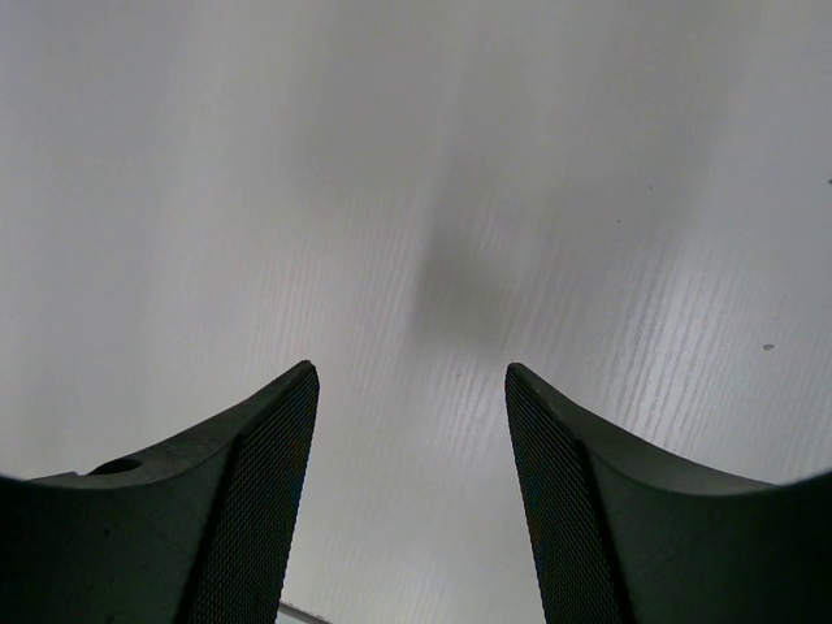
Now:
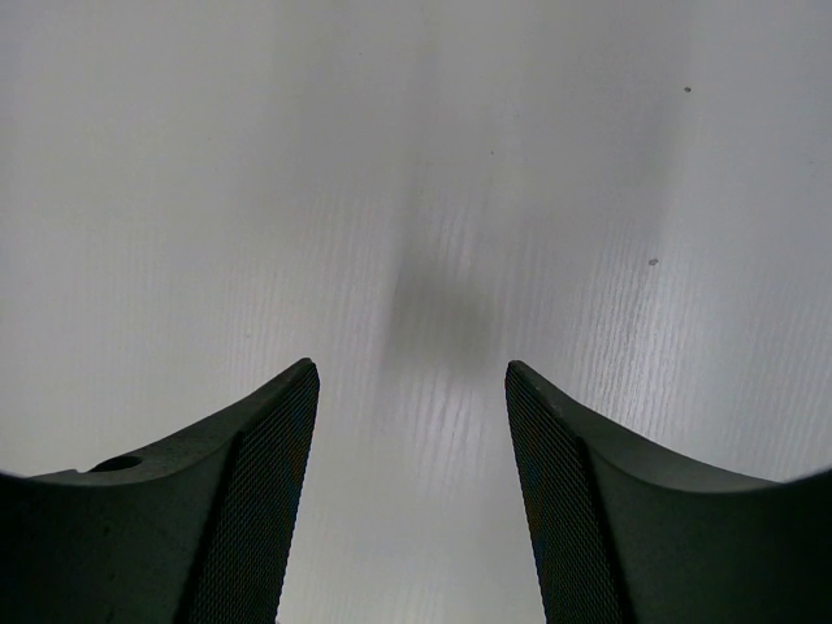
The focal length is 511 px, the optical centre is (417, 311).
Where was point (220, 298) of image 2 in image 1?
[330, 326]
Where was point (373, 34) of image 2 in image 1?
[514, 91]
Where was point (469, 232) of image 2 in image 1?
[586, 295]
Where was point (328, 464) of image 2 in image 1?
[416, 493]
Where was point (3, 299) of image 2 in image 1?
[120, 300]
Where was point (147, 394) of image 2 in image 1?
hidden
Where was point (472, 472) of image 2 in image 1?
hidden
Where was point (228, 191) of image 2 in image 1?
[349, 226]
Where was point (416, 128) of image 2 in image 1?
[546, 188]
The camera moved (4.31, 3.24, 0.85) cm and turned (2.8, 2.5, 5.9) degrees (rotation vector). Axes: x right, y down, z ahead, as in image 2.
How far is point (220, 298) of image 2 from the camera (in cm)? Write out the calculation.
Same point in image 1: (330, 326)
Lens distortion: small
Without the rotation = (330, 326) rotated by (-2.8, -2.5, -5.9) degrees = (310, 361)
Disparity in x = 310 − 220 = 90 px
Pixels from centre = 310 − 417 = -107 px
Depth = (focal length × move right − pixels from centre × move ahead) ÷ disparity = (511 × 4.31 − (-107) × 0.85) ÷ 90 = (2202.41 − (-90.95)) ÷ 90 = 2293.36 ÷ 90 = 25.5 cm
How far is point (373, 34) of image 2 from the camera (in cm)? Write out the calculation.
Same point in image 1: (514, 91)
Lens distortion: small
Without the rotation = (514, 91) rotated by (-2.8, -2.5, -5.9) degrees = (468, 114)
Disparity in x = 468 − 373 = 95 px
Pixels from centre = 468 − 417 = 51 px
Depth = (focal length × move right − pixels from centre × move ahead) ÷ disparity = (511 × 4.31 − 51 × 0.85) ÷ 95 = (2202.41 − 43.35) ÷ 95 = 2159.06 ÷ 95 = 22.7 cm
